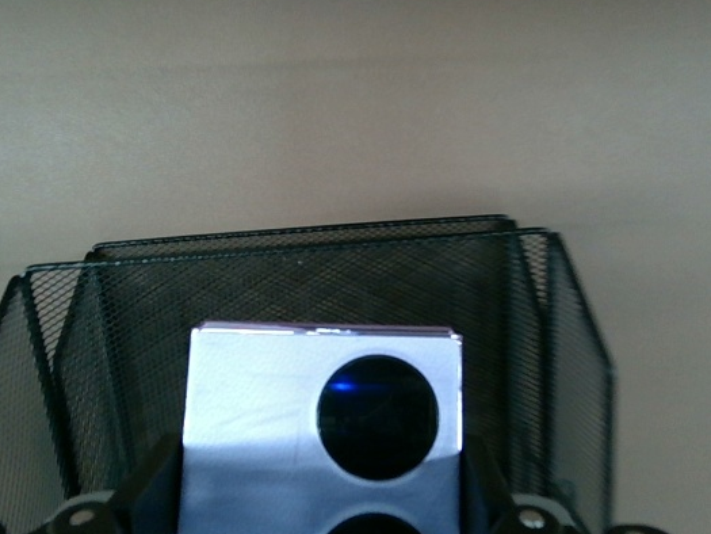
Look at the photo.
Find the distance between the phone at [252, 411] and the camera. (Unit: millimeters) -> approx. 144 mm
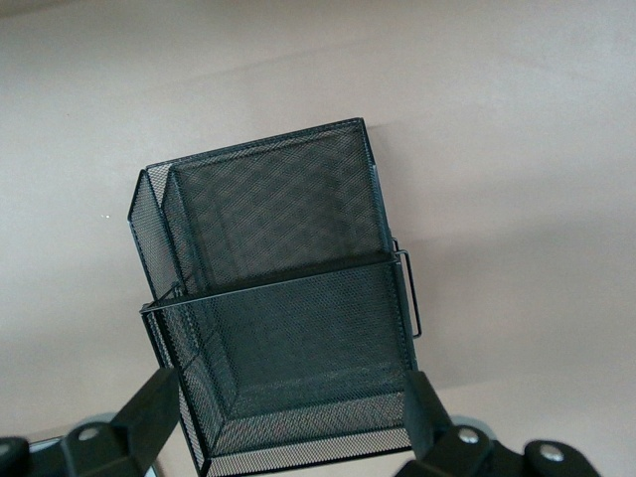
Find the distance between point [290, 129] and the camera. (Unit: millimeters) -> approx. 473 mm
